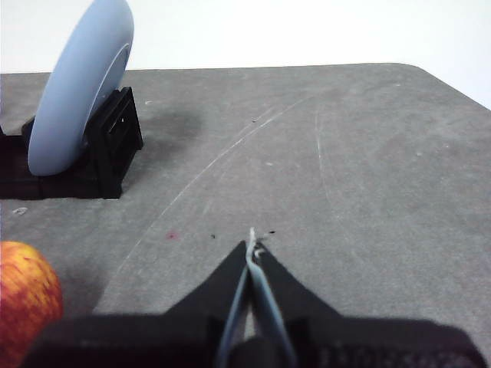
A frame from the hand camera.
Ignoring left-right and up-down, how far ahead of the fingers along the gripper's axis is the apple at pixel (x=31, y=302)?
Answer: About 4.2 cm
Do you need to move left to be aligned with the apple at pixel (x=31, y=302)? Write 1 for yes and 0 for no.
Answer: 1
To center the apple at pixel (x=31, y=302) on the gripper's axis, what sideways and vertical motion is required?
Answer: 12.3 cm to the left and 6.1 cm down
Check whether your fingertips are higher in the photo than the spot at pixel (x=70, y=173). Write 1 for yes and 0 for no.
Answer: 0
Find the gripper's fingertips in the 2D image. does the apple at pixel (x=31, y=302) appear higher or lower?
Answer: Lower
